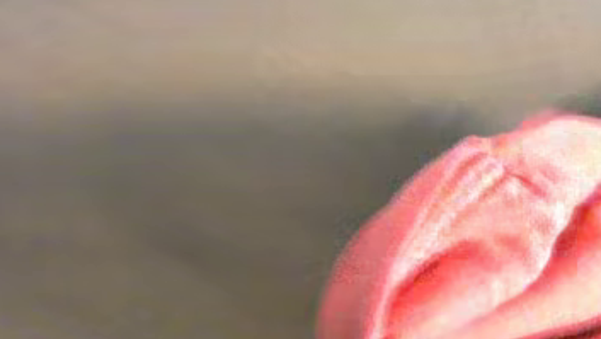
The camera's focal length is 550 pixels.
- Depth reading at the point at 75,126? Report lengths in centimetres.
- Roughly 25.8 cm.
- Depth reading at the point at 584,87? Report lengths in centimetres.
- Roughly 32.1 cm.
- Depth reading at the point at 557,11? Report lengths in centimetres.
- Roughly 34.8 cm.
